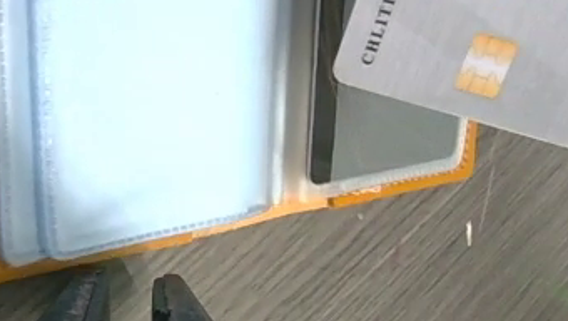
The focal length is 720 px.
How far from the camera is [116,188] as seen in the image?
0.446ft

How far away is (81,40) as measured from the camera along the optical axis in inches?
4.91

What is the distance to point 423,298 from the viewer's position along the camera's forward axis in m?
0.231

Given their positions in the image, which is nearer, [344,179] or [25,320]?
[25,320]

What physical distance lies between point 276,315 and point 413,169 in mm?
51

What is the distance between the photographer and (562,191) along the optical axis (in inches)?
10.84

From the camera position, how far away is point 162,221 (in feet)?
0.477

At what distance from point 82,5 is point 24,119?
0.074 feet

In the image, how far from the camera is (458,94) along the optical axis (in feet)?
0.483

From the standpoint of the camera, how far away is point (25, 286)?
135 mm

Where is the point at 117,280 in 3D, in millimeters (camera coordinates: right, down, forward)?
(-35, 25, 150)

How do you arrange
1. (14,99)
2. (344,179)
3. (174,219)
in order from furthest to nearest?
(344,179), (174,219), (14,99)

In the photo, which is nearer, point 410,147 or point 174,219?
point 174,219

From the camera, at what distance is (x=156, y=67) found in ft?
0.448

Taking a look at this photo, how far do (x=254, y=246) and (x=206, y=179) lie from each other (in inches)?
1.26

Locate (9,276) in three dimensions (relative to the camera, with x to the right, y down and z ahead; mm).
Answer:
(-51, 22, 128)

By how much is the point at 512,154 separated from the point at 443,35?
112mm

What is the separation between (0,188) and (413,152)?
108mm

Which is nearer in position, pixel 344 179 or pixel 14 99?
pixel 14 99

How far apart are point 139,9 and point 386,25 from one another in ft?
0.155

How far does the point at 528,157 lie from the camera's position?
0.836ft

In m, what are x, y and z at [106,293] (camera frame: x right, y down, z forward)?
(-0.035, 0.026, 0.138)

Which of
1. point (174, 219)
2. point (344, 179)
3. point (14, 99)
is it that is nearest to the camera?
point (14, 99)
